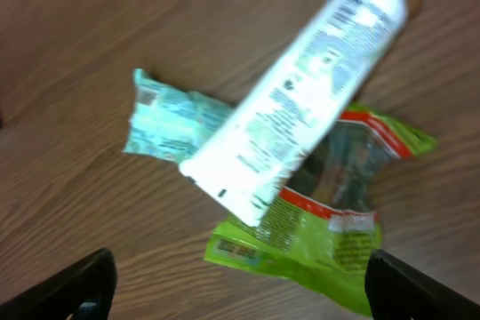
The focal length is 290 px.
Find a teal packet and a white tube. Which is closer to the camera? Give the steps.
Teal packet: at (171, 124), depth ~ 25.4 cm
White tube: at (291, 98), depth ~ 20.5 cm
Compare the depths: 20.5 < 25.4
Closer to the camera: white tube
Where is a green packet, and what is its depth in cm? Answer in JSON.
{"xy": [314, 232], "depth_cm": 21.1}
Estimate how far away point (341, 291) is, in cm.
21.4
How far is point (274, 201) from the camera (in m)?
0.226
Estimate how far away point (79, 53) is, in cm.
31.3
